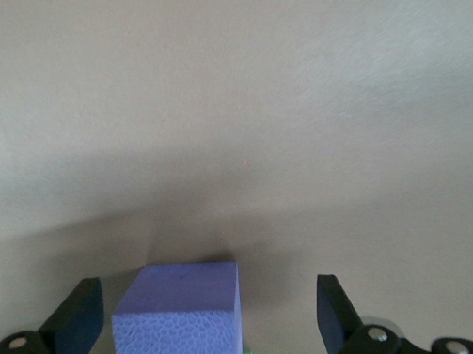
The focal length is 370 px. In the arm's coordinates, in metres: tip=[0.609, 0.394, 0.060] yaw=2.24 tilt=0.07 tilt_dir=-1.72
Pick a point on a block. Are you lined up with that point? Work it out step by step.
Block: pixel (177, 317)
Where the gripper would land: (221, 241)
Offset right in the picture ~ -0.015 m
Offset up in the picture ~ -0.016 m
Picture right, in the arm's axes = (cos(yaw), sin(yaw)) = (cos(2.24), sin(2.24)) = (-0.620, 0.784)
Picture up, in the arm's axes = (-sin(yaw), cos(yaw)) = (-0.784, -0.620)
Move = offset right * picture right + offset up * picture up = -0.015 * (-0.620, 0.784) + (-0.016) * (-0.784, -0.620) = (0.022, -0.002) m
Target = tip + move = (0.609, 0.394) + (0.022, -0.002) = (0.631, 0.392) m
Length of the move = sqrt(0.022**2 + (-0.002)**2) = 0.022 m
Lined up (within 0.02 m)? 0.022 >= 0.02, so no
